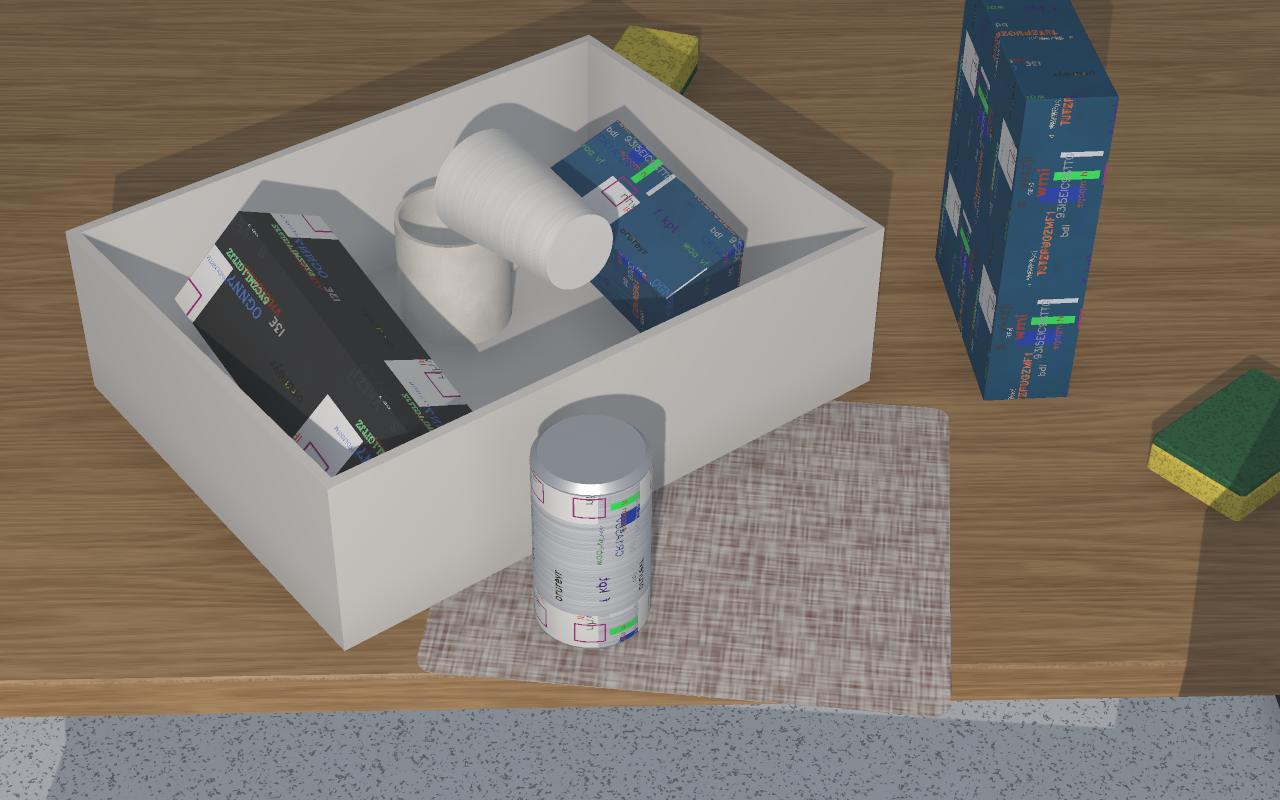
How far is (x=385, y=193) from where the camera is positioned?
1.450m

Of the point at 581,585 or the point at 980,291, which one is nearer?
the point at 581,585

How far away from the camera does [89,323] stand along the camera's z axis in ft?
4.402

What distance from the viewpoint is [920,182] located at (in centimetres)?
158.1

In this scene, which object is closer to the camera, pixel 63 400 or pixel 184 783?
pixel 63 400

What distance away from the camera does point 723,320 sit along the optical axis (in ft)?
4.159

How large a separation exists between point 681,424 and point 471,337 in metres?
0.190

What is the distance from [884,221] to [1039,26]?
0.261 m

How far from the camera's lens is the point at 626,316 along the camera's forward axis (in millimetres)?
1421

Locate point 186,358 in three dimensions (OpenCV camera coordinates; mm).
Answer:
(-258, -24, 1223)

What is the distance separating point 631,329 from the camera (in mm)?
1433

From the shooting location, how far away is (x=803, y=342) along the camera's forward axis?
4.363 ft

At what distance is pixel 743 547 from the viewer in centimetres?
127.2

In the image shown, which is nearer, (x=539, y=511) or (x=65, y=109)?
(x=539, y=511)

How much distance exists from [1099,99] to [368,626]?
517mm

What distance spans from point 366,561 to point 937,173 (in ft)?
2.007

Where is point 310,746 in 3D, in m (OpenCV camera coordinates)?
(-0.330, 0.347, 2.153)
